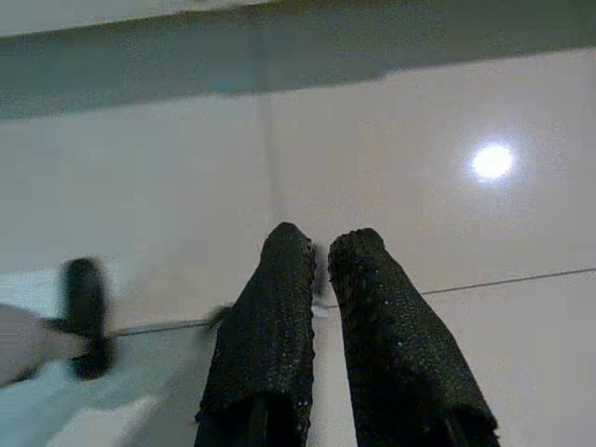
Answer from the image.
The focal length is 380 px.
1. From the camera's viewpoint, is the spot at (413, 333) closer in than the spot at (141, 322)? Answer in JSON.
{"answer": true}
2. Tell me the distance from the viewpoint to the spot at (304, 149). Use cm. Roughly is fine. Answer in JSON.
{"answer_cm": 62}
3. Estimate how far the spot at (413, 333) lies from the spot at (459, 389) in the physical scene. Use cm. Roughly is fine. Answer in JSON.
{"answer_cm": 1}
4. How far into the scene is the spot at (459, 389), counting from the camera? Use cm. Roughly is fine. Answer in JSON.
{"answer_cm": 6}
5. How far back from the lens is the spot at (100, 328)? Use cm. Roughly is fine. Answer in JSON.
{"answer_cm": 56}
